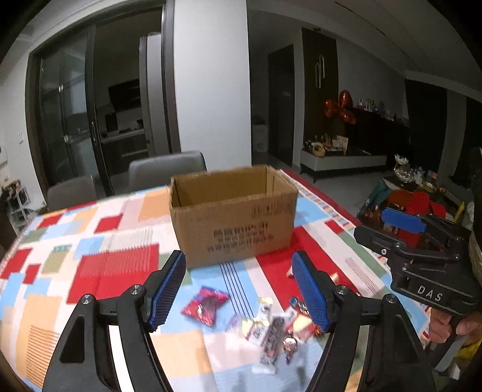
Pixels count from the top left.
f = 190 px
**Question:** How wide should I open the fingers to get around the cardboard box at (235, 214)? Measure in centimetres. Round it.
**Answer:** I'd estimate 22 cm.

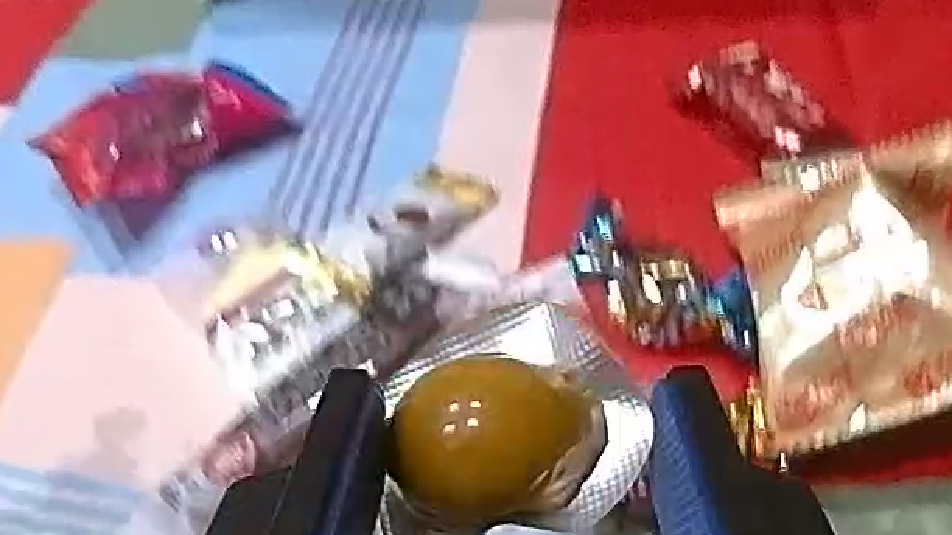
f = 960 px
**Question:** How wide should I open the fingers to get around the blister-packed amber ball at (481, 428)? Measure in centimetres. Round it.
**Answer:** I'd estimate 2 cm.

